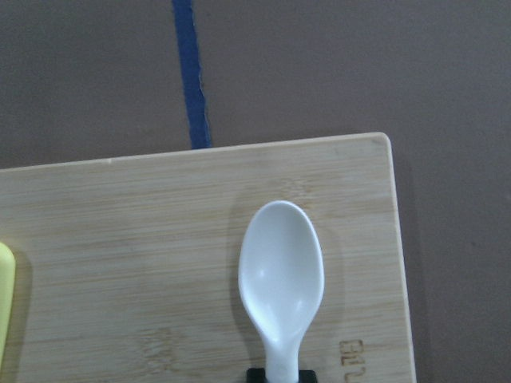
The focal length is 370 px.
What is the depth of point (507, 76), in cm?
17.5
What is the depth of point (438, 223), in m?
0.172
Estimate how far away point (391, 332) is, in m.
0.153
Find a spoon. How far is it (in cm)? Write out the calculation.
Pixel: (281, 277)
Edges: (239, 292), (322, 292)
Size in pixels = 322 - 239 = 83 px
Physical size: about 3.3 cm
Depth = focal length * physical size / size in pixels = 370 * 3.3 / 83 = 14.7 cm
